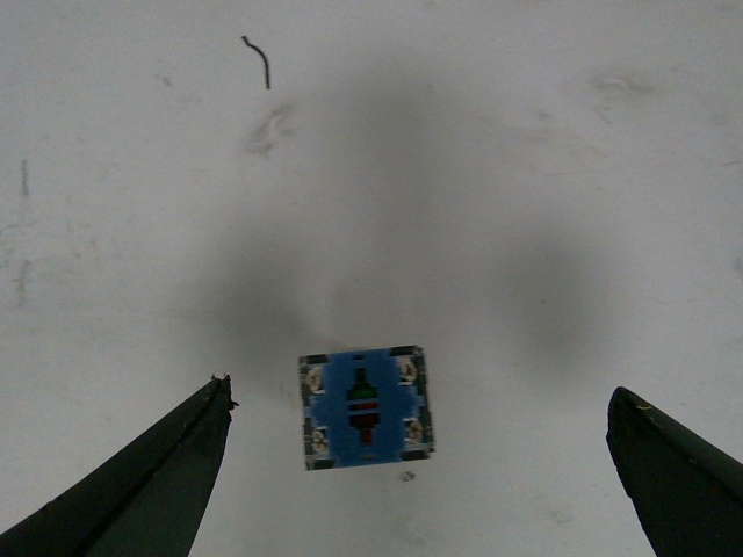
| the blue block @ x=365, y=397 offset from the fingertips along pointing direction | 0.016m |
| shift to point the jaws at the blue block @ x=365, y=397 | 0.011m to the left and 0.019m down |
